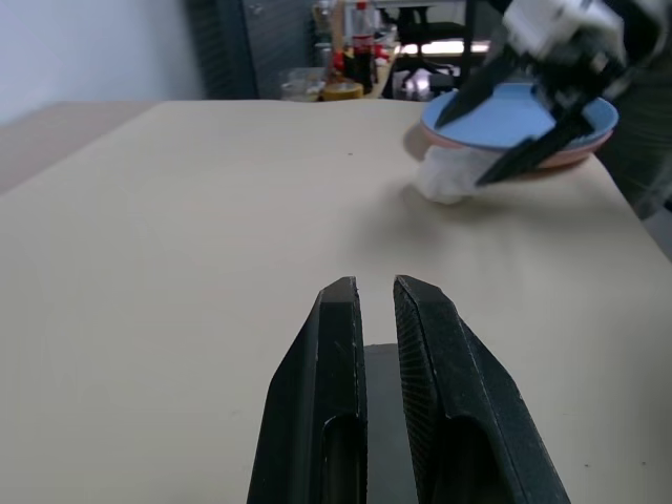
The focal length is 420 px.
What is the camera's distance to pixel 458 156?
330mm

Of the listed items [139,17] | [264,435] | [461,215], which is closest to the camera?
[264,435]

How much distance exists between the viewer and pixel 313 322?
76 millimetres

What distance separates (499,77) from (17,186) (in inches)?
18.99

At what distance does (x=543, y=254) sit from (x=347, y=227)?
0.14 m

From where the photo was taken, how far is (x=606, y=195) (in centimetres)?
32.4

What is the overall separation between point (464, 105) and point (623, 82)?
0.330 ft

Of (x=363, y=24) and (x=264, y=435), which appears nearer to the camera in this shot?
(x=264, y=435)

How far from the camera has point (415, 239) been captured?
295 millimetres

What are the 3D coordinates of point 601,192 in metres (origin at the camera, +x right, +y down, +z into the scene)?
(0.211, -0.047, 0.329)

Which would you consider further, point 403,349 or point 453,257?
point 453,257

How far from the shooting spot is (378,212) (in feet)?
1.08

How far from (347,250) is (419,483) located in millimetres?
228

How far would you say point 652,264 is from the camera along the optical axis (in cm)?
25.5

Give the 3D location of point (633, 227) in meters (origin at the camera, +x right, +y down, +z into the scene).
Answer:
(0.209, -0.017, 0.289)

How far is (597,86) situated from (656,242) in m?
0.11

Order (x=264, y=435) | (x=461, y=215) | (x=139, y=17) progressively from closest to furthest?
1. (x=264, y=435)
2. (x=461, y=215)
3. (x=139, y=17)

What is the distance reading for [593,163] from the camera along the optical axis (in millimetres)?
370

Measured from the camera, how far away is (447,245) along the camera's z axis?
287 millimetres

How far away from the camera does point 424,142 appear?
43.3cm

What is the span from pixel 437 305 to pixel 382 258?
0.672 feet

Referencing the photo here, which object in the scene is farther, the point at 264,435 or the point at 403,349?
the point at 403,349

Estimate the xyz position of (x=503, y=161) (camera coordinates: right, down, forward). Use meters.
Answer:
(0.110, -0.060, 0.273)
